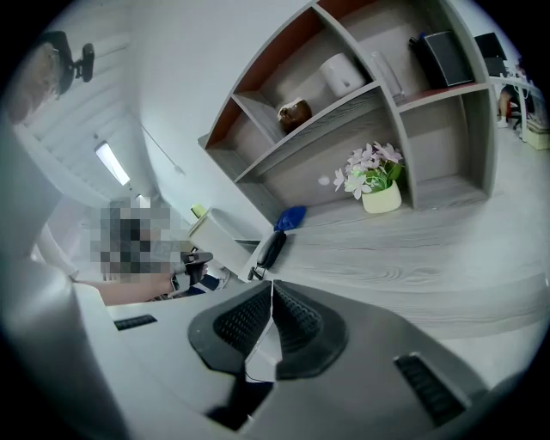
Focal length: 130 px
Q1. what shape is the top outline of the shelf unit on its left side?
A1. It slopes down to the left in a curve.

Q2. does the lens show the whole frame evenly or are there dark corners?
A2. The corners are dark, with a strong fisheye look.

Q3. Which sits in front relative to the camera, the surface at (324, 183) or the surface at (381, 181)?
A3. The surface at (381, 181) is closer.

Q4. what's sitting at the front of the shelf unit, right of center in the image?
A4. potted pink and white flowers

Q5. Can you tell how far the surface at (255, 334) is from the camera?
A5. The camera is 3.2 inches from the surface at (255, 334).

Q6. What depth does the camera see the point at (271, 249) at?
A6. Looks like 20.7 inches.

